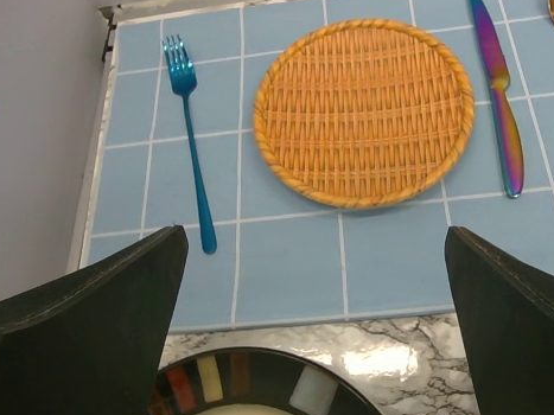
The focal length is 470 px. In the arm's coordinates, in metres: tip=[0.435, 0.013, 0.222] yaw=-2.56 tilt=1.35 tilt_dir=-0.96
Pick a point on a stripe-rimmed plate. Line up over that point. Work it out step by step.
Stripe-rimmed plate: at (234, 403)
Going straight down, the gripper lands at: (362, 336)
Offset right in the picture ≈ -0.078 m
Offset up in the picture ≈ -0.043 m
Picture right, in the arm's axes = (cos(yaw), sin(yaw)) = (cos(-2.56), sin(-2.56)) = (-0.836, -0.549)
Picture up, in the arm's axes = (-sin(yaw), cos(yaw)) = (0.549, -0.836)
Move = offset right * picture right + offset up * picture up = -0.078 * (-0.836, -0.549) + (-0.043) * (0.549, -0.836) = (0.042, 0.079) m
New position = tip + move = (0.435, 0.013) + (0.042, 0.079) = (0.477, 0.092) m
Length of the move = sqrt(0.042^2 + 0.079^2) = 0.089 m
Lined up before moving (within 0.02 m)? 0.089 >= 0.02, so no
